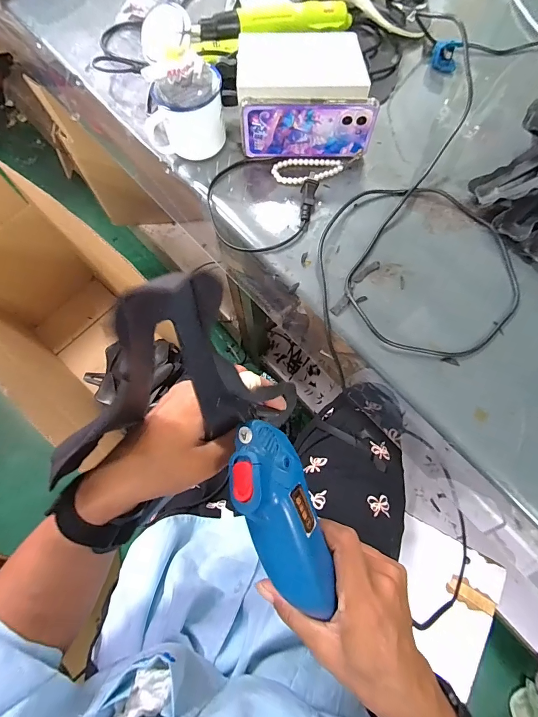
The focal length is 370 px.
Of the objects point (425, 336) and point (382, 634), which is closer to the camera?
point (382, 634)

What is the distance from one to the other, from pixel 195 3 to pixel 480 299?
0.70 metres

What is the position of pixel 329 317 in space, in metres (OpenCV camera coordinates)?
(0.072, -0.049, 0.439)

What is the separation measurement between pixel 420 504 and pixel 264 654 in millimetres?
798

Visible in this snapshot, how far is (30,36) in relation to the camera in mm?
616

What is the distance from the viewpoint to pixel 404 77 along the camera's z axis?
610 mm

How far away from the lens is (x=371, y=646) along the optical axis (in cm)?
22.5

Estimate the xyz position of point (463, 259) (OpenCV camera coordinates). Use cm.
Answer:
(24.4, -12.5, 46.1)

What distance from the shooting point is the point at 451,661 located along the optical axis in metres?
0.51

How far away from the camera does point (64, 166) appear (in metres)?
1.04

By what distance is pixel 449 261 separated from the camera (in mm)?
461

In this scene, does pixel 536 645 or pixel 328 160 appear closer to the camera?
pixel 328 160

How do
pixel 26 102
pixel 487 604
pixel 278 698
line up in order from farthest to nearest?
1. pixel 26 102
2. pixel 487 604
3. pixel 278 698

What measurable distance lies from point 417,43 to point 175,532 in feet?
2.69

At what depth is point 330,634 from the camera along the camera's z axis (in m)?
0.24

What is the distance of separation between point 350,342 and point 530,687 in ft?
3.80

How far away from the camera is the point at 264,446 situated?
225 millimetres

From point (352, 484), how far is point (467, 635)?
27.7 cm

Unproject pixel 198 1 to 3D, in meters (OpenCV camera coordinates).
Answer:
(-0.123, -0.629, 0.646)

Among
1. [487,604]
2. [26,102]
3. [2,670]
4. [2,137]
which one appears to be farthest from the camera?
[2,137]

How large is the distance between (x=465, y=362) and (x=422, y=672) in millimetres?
295

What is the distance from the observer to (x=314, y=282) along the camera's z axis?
45.4 cm

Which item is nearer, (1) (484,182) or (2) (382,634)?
(2) (382,634)
